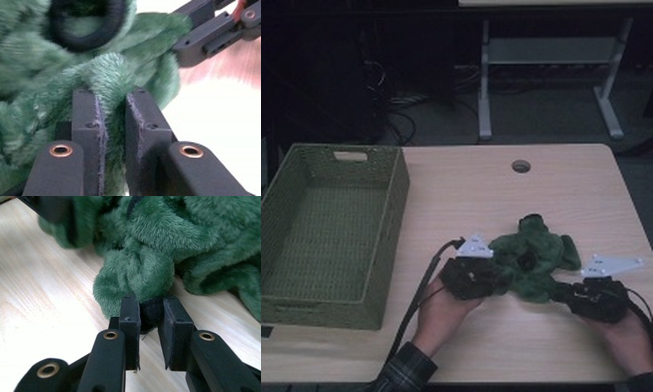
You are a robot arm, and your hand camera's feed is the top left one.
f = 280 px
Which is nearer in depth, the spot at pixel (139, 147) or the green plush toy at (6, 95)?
the spot at pixel (139, 147)

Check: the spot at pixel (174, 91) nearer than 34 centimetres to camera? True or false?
true

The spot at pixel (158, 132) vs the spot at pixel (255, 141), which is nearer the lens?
the spot at pixel (158, 132)

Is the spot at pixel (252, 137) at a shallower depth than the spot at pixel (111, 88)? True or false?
false

